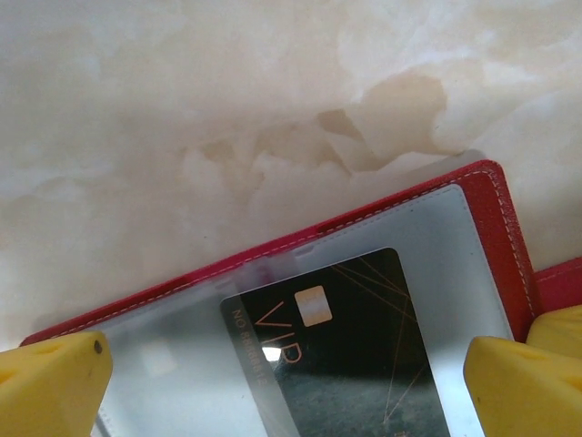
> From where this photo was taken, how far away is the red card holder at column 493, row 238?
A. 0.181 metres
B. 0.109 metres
B
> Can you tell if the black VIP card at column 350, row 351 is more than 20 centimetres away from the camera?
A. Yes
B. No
B
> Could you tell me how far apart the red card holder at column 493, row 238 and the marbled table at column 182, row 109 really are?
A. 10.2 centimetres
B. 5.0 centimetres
A
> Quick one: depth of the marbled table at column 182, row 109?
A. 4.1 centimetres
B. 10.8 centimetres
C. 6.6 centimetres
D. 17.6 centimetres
B
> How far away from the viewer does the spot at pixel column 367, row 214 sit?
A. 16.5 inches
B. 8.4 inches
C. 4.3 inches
C
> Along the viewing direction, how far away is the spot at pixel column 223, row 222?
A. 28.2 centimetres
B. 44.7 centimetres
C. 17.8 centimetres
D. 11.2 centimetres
D
